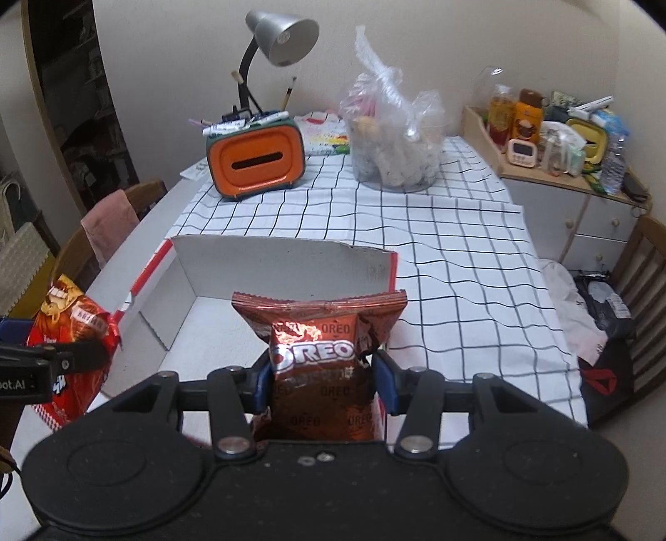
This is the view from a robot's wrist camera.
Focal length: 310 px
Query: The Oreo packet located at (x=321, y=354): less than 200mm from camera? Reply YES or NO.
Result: YES
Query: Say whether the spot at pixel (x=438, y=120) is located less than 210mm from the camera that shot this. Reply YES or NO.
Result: NO
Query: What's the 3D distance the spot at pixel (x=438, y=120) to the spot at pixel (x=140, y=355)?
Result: The distance is about 608mm.
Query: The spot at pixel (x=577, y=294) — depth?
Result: Close to 669mm.
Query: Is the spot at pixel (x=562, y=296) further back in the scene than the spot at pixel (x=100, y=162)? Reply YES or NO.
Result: NO
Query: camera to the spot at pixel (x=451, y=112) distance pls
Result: That's 777mm.
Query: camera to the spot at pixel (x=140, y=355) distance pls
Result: The depth is 307mm.
